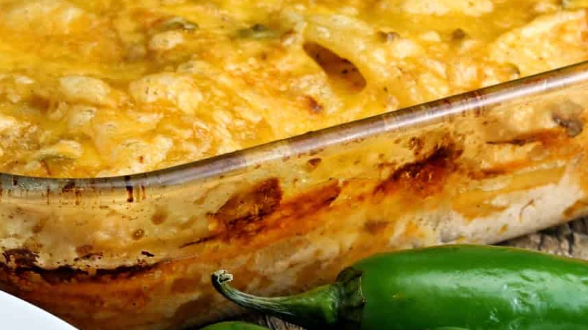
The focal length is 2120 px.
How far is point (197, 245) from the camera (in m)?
0.66
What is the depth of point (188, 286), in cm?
67.1
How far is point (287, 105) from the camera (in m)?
0.71
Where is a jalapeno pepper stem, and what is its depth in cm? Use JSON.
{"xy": [292, 307], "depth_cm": 62.0}
